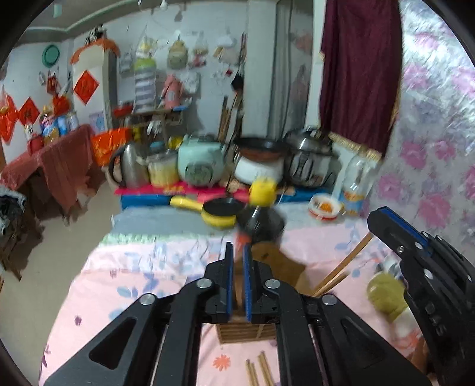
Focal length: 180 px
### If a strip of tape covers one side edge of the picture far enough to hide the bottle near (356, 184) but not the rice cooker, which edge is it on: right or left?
right

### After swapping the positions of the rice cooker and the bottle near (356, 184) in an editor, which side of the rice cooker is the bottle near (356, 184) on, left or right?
left

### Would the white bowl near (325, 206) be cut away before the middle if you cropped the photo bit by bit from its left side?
no

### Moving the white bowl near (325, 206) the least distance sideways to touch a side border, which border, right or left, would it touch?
right

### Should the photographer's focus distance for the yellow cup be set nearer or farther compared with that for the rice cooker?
nearer

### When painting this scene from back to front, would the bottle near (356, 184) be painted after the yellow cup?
no

